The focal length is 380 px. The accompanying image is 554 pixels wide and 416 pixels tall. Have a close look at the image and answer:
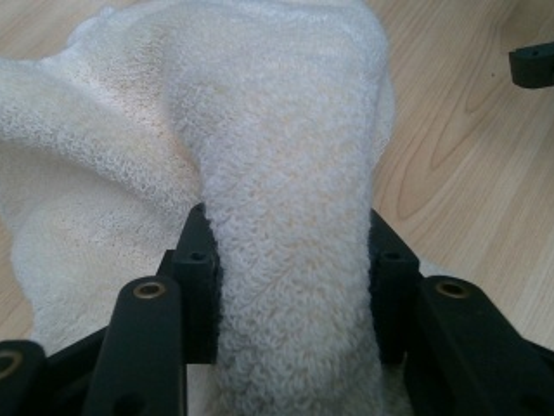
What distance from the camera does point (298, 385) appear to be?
67 millimetres

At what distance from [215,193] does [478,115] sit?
21.8 centimetres

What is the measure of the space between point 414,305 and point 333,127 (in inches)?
1.66

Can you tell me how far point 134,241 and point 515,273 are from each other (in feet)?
0.64

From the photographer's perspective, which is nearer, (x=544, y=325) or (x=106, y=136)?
(x=106, y=136)

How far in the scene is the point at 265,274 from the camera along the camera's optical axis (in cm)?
7.5

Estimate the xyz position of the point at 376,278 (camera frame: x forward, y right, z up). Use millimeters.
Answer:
(78, 20, -14)

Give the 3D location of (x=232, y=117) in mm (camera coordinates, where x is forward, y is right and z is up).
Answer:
(92, -11, 22)

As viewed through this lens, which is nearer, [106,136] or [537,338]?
[106,136]

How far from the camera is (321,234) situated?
0.254ft

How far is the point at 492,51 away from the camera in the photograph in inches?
10.49

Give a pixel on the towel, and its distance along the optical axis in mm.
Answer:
[281, 174], 83 mm

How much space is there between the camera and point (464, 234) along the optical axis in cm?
21.5

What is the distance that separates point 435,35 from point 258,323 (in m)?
0.26

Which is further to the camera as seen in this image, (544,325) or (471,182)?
(471,182)

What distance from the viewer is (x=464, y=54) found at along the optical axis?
10.32 inches

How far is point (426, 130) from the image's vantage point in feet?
0.78

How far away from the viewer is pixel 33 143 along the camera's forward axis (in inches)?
4.28
